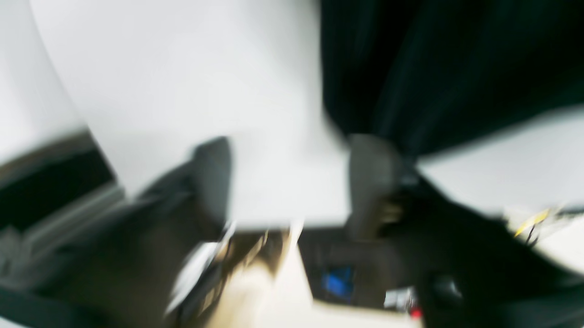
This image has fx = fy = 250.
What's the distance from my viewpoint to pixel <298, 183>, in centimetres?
22.1 cm
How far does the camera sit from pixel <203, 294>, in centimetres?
62.2 cm
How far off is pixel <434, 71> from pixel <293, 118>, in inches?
4.0 in
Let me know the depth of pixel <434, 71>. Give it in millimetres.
130 mm
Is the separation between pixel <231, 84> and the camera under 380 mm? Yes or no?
yes
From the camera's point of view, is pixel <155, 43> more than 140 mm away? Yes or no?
yes
